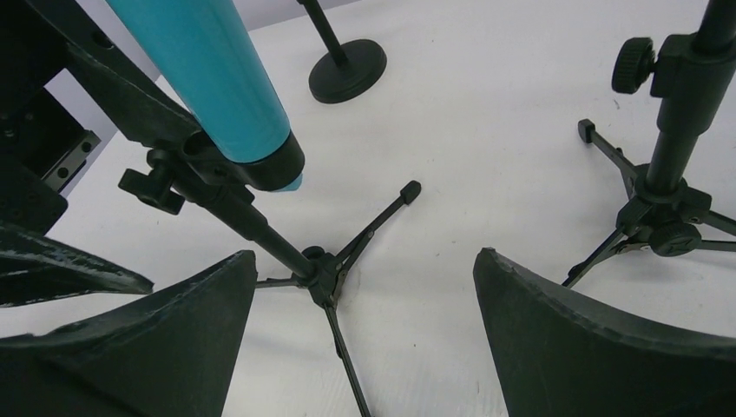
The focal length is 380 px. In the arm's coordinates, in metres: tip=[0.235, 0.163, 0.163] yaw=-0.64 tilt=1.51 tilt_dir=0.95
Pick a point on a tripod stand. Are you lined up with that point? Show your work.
Tripod stand: pixel (663, 212)
Spot straight below the gripper: (454, 353)
Gap right in the image ≈ 0.134 m
Gap up in the image ≈ 0.043 m
Image right, in the arm's axes = (cos(yaw), sin(yaw)) = (cos(-0.64), sin(-0.64)) = (0.802, -0.597)
Image up, in the arm's axes = (-sin(yaw), cos(yaw)) = (0.597, 0.802)
Move = gap right × image right + gap up × image up = 0.134 × (0.802, -0.597) + 0.043 × (0.597, 0.802) = (0.133, -0.046) m
Target = tip + move = (0.235, 0.163) + (0.133, -0.046) = (0.368, 0.117) m
Length of the move = √(0.133² + (-0.046)²) = 0.141 m
Lined up (within 0.02 m)? 0.141 ≥ 0.02, so no
